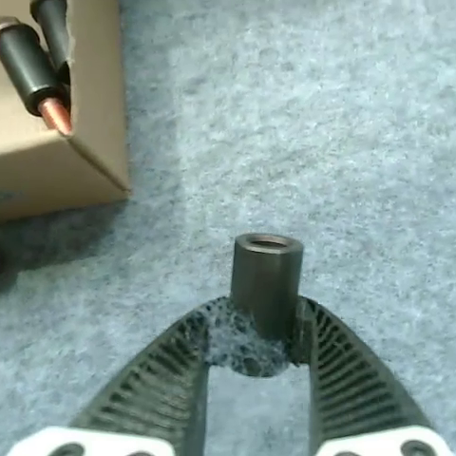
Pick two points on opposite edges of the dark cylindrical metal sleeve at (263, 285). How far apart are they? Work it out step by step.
Actual size ≈ 1.7 cm
Opposite edges: (230, 283), (298, 289)
Apparent size = √((298 - 230)² + (289 - 283)²) = 68 px
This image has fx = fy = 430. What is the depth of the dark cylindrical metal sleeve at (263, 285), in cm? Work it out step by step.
Distance = focal length · actual size / apparent size = 430 · 1.7 / 68 = 10.8 cm
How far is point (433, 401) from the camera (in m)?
0.151
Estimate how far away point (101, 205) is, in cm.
17.8
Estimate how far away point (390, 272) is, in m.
0.164
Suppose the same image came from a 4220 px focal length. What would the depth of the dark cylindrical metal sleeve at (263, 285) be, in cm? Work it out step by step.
Distance = focal length · actual size / apparent size = 4220 · 1.7 / 68 = 105.5 cm
